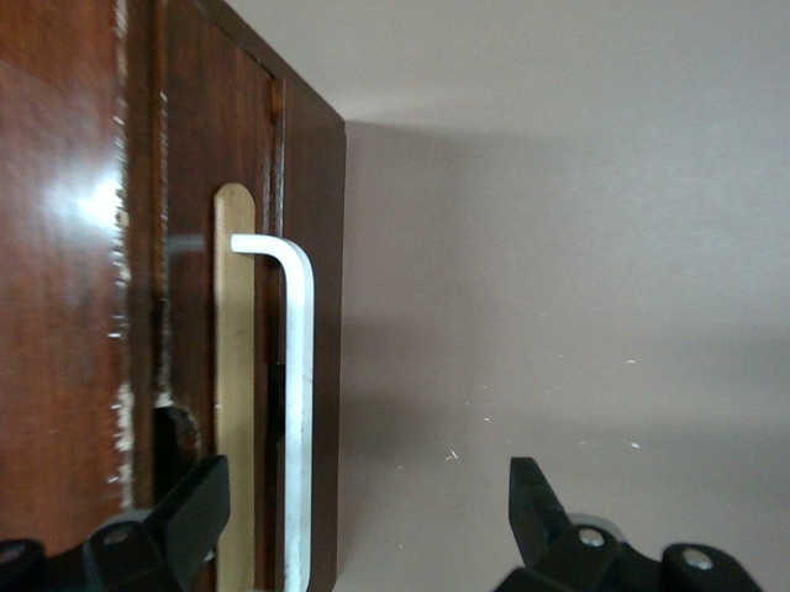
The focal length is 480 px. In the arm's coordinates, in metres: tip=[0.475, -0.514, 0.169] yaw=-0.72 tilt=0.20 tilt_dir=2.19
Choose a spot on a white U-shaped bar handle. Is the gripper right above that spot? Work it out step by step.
White U-shaped bar handle: pixel (300, 286)
Spot straight below the gripper: (433, 378)
Gap right in the image: about -0.032 m
Gap up in the image: about 0.068 m
Image right, in the arm's axes = (cos(yaw), sin(yaw)) = (cos(-0.72), sin(-0.72)) = (0.752, -0.659)
Image up, in the arm's axes = (-sin(yaw), cos(yaw)) = (0.659, 0.752)
Move = gap right * image right + gap up * image up = -0.032 * (0.752, -0.659) + 0.068 * (0.659, 0.752) = (0.021, 0.072) m
Target = tip + move = (0.475, -0.514) + (0.021, 0.072) = (0.496, -0.442) m
Length of the move = sqrt(0.021^2 + 0.072^2) = 0.075 m
Lined up (within 0.02 m)? 0.075 >= 0.02, so no
